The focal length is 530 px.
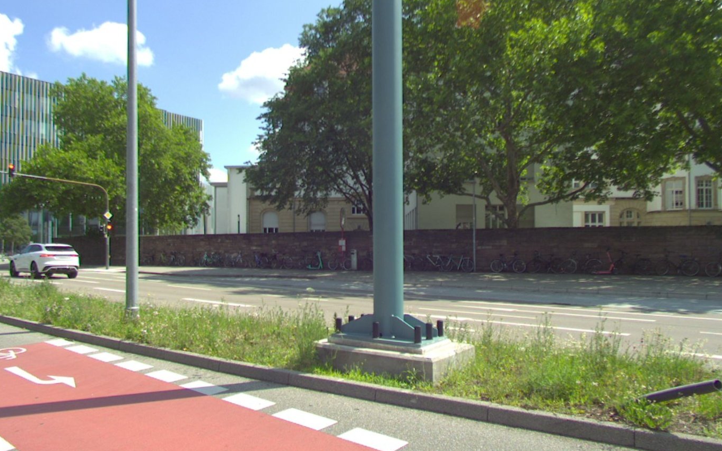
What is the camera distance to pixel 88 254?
43975 millimetres

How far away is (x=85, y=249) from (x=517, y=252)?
36.1 m

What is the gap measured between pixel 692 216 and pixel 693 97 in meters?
35.4

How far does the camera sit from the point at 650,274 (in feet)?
80.4

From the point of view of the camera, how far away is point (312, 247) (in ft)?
106

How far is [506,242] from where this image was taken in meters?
27.4

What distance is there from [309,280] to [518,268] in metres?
10.5

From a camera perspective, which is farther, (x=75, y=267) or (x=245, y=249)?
(x=245, y=249)

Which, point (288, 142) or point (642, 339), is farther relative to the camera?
point (288, 142)

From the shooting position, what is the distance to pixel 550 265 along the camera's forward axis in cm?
2646

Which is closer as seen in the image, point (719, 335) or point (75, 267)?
point (719, 335)

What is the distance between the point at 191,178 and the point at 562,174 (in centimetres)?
2972

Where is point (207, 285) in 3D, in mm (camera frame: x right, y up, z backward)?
(-6905, -2630, -23314)

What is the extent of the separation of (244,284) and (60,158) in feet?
71.7

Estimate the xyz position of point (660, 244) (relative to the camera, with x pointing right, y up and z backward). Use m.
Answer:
(13.40, -0.86, -24.90)

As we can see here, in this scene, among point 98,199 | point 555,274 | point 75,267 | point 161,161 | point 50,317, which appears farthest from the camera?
point 161,161

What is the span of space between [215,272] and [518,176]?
18.4 metres

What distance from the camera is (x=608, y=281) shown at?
877 inches

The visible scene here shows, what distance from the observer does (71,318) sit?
7.95 meters

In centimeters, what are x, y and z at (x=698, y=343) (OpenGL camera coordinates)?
(520, -177, -858)

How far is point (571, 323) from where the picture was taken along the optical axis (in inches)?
437

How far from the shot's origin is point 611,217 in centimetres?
5292

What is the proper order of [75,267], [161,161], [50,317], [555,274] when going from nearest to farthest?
1. [50,317]
2. [75,267]
3. [555,274]
4. [161,161]
